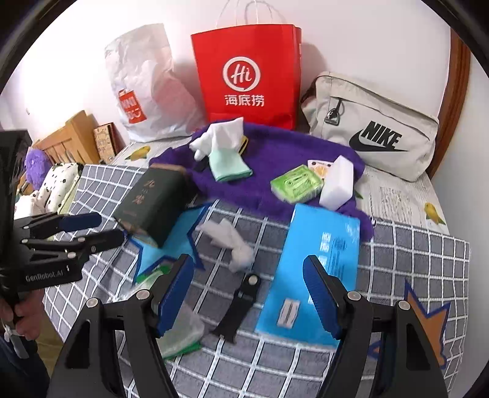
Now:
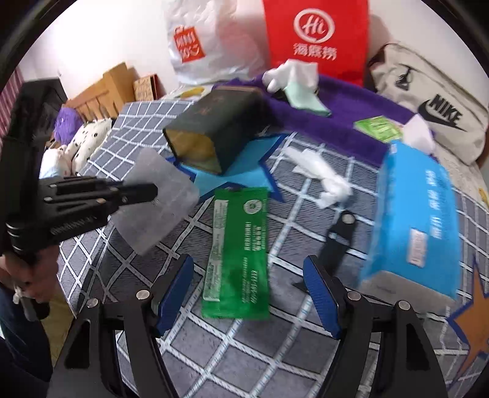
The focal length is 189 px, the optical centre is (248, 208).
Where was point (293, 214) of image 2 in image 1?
[210, 280]
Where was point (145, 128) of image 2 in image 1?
[102, 196]
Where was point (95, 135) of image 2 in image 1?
[64, 181]
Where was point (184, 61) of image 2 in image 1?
[130, 122]
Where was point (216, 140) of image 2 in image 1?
[148, 229]
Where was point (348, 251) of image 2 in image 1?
[253, 305]
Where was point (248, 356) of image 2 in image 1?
[189, 376]
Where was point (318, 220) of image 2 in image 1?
[230, 283]
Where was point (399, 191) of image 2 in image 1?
[283, 265]
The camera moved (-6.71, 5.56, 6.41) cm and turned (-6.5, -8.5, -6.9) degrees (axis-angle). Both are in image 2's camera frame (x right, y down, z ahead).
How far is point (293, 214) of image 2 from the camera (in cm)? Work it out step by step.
Same point in image 1: (210, 280)
Lens distortion: too large to triangulate
Estimated depth ~ 17.9 cm
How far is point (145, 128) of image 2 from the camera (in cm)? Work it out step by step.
Same point in image 1: (102, 196)
Lens distortion: too large to triangulate
Estimated depth ~ 31.8 cm
